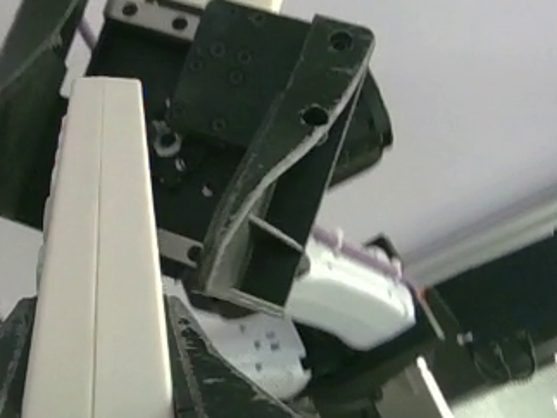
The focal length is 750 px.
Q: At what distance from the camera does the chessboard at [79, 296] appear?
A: No chessboard in view
Q: Locate a remote and estimate the distance from the camera (millimetres).
A: [102, 192], 136 millimetres
Q: Calculate the distance from the point at [511, 59] to the point at [530, 94].
A: 48 millimetres
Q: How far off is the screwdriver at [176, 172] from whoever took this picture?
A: Not in view
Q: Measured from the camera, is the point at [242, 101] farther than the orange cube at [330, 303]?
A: No orange cube in view
